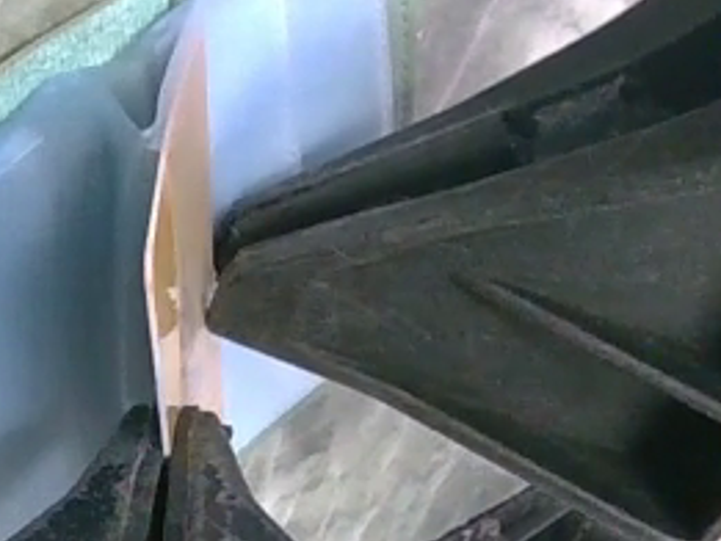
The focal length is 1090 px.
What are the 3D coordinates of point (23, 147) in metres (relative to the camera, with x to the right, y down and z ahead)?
(-0.042, -0.015, 0.131)

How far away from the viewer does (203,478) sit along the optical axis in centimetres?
11.0

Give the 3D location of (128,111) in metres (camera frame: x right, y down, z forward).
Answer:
(-0.032, -0.022, 0.146)

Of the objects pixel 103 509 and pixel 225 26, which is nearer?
pixel 103 509

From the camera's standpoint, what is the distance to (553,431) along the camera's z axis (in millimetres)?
167

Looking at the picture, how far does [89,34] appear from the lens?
0.449ft

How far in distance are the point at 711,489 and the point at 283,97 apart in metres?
0.09

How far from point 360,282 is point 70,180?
0.04 metres

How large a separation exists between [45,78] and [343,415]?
141mm

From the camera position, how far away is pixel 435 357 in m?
0.16

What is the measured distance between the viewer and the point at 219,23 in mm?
157

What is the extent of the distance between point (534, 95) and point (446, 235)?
0.110ft

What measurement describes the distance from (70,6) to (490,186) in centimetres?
5.9

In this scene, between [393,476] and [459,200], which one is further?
[393,476]

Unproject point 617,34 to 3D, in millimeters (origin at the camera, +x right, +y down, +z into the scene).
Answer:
(38, -36, 170)

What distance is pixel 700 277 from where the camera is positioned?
15.4 cm

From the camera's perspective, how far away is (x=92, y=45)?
138 mm

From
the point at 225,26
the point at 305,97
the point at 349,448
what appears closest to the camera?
the point at 225,26

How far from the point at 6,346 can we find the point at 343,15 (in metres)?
0.08

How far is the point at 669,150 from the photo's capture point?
0.14 meters

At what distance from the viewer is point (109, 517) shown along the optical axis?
9.8 cm

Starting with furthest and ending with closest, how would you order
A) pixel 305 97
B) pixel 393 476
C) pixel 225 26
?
pixel 393 476 → pixel 305 97 → pixel 225 26

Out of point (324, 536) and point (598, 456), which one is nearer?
point (598, 456)
